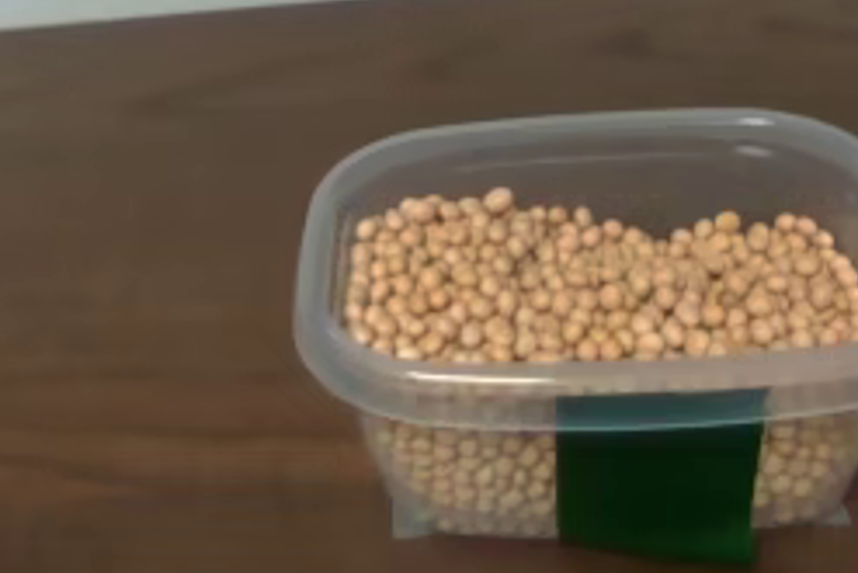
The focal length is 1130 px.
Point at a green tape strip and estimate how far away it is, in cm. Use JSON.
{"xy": [654, 484], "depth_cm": 27.2}
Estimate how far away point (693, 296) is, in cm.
28.6
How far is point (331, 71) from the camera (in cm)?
54.5
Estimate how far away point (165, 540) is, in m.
0.315
